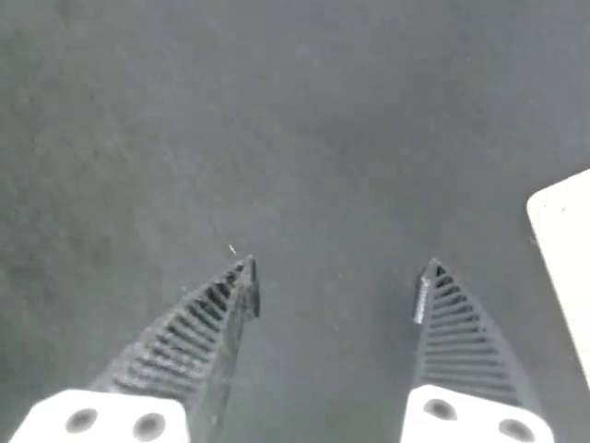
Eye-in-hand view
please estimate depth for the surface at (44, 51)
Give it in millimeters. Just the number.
186
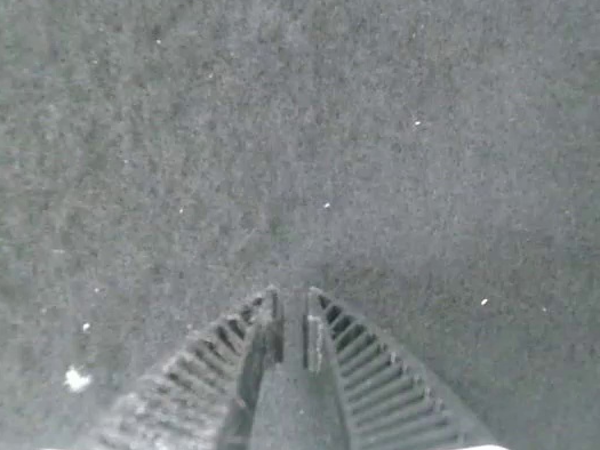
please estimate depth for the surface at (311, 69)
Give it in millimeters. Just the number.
147
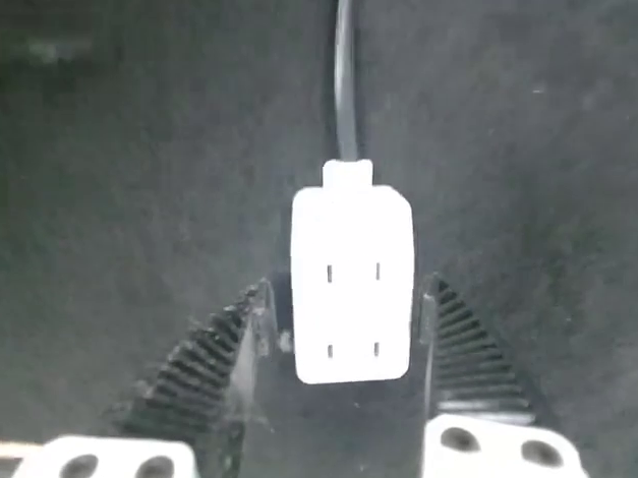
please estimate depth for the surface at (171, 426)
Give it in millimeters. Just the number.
83
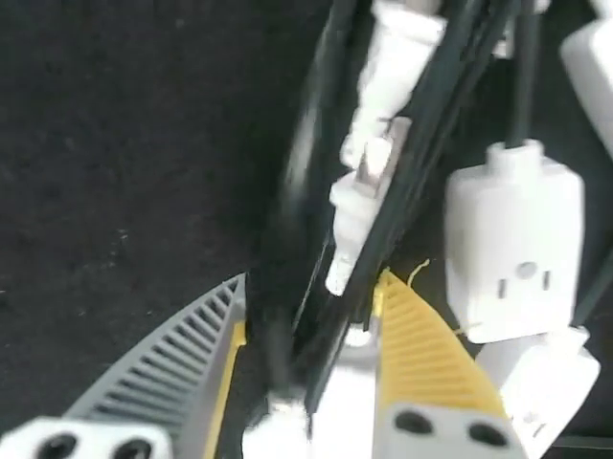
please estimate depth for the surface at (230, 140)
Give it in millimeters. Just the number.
111
